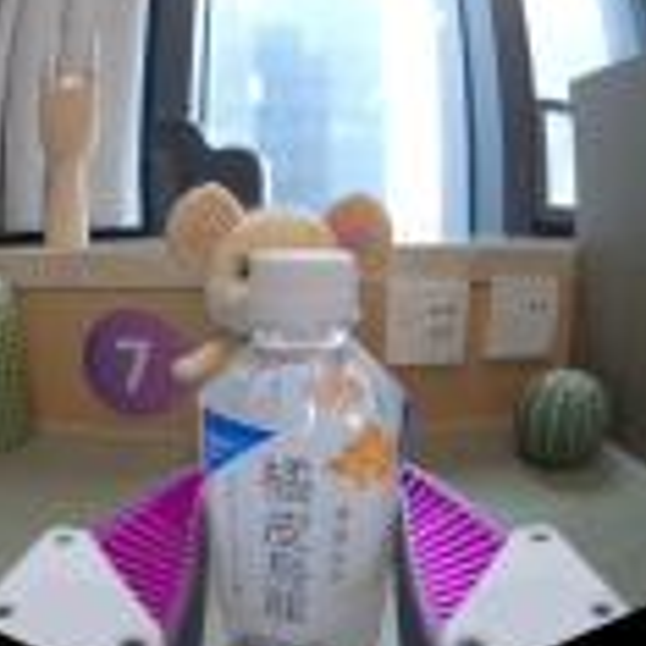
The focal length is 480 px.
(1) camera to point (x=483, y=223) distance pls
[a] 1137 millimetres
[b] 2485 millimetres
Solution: [a] 1137 millimetres
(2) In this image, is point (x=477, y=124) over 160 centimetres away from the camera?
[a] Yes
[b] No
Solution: [b] No
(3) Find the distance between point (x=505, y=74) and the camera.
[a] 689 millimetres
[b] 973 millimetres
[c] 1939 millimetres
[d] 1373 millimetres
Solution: [b] 973 millimetres
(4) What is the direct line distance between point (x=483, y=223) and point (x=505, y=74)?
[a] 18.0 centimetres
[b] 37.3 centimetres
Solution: [b] 37.3 centimetres
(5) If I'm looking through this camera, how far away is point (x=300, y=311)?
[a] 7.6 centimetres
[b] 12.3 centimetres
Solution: [b] 12.3 centimetres
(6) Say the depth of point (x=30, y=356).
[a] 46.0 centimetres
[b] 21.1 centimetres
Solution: [a] 46.0 centimetres
